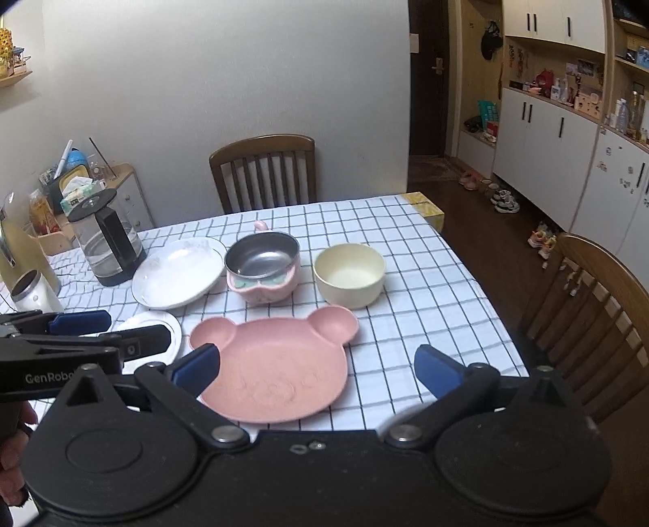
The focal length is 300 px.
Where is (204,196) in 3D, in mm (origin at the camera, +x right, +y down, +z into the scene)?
(-525, -373, 1293)

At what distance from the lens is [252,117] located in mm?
1103

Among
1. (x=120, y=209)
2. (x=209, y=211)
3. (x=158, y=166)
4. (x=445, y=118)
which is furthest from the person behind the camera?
(x=445, y=118)

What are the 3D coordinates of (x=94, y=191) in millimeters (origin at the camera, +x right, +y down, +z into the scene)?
(-807, -307, 837)

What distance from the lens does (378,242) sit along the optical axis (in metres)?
0.59

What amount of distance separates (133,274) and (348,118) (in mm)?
1041

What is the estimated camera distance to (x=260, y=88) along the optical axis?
1.03m

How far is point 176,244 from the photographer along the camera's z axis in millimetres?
588

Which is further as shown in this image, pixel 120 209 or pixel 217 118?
pixel 217 118

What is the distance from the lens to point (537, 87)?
1.53 meters

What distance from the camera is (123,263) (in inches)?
20.90

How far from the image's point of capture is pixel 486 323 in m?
0.41

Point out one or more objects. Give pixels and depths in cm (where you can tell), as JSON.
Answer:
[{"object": "small white plate", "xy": [151, 320]}, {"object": "glass kettle", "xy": [108, 243]}, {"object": "checked tablecloth", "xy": [426, 292], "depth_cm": 47.5}, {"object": "pink bear-shaped plate", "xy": [276, 369], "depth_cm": 38.7}, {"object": "cream bowl", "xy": [349, 273], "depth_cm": 52.3}, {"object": "pink handled holder", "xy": [261, 267]}]

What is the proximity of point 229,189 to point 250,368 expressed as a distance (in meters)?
1.05

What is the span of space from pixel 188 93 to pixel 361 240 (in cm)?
99.0

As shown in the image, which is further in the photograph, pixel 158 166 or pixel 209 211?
pixel 209 211

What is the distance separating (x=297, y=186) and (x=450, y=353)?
3.594 ft

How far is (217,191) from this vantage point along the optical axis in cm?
129.1
